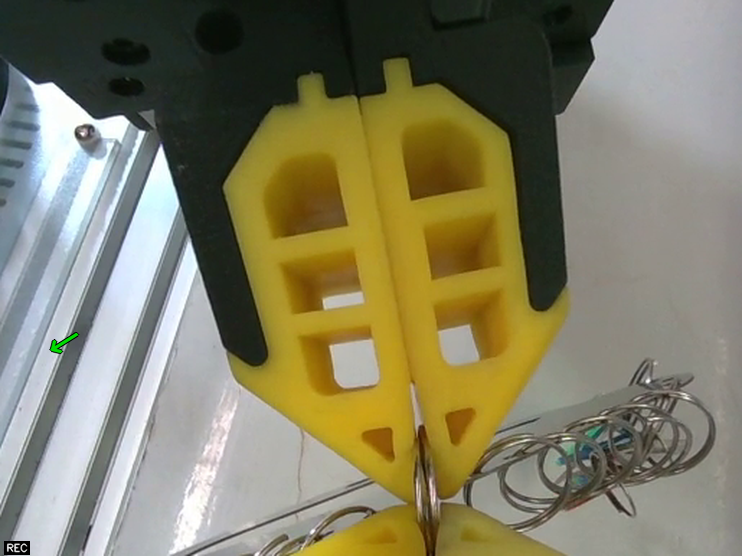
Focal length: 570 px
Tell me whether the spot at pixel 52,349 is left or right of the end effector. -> left
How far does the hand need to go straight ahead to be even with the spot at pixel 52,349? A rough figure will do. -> about 15 centimeters
